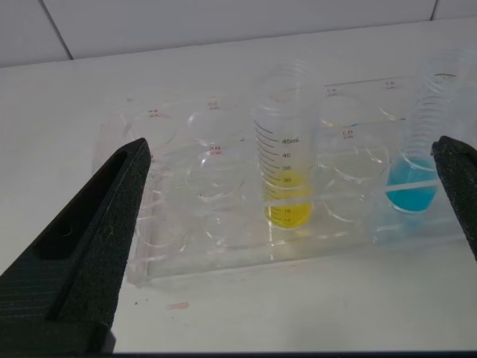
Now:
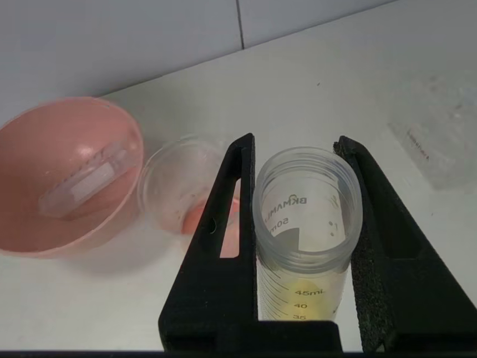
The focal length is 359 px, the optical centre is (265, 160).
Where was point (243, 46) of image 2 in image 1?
[71, 57]
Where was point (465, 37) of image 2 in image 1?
[329, 94]
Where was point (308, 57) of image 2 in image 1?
[126, 81]
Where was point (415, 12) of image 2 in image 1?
[287, 56]
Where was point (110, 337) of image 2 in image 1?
out of view
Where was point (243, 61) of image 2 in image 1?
[55, 73]
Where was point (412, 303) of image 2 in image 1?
on the gripper
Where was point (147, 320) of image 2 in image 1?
out of view
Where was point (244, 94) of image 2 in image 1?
[25, 106]
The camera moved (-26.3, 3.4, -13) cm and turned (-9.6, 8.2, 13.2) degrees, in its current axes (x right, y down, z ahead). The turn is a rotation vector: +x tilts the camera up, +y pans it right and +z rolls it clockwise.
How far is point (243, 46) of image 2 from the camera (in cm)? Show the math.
In image 1: (71, 57)
Lens distortion: small
Without the rotation = (71, 57) rotated by (9.6, -8.2, -13.2) degrees = (-45, 37)
Parallax in x = -45 - 243 = -288 px
Pixels from centre = -45 - 265 = -310 px
Depth = (focal length * move right - pixels from centre * move ahead) / parallax = (359 * (-26.3) - (-310) * (-13)) / (-288) = (-9441.7 - 4030) / (-288) = -13471.7 / (-288) = 46.8 cm
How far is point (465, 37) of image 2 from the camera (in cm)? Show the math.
In image 1: (329, 94)
Lens distortion: small
Without the rotation = (329, 94) rotated by (9.6, -8.2, -13.2) degrees = (255, 23)
Parallax in x = 255 - 465 = -210 px
Pixels from centre = 255 - 265 = -10 px
Depth = (focal length * move right - pixels from centre * move ahead) / parallax = (359 * (-26.3) - (-10) * (-13)) / (-210) = (-9441.7 - 130) / (-210) = -9571.7 / (-210) = 45.6 cm
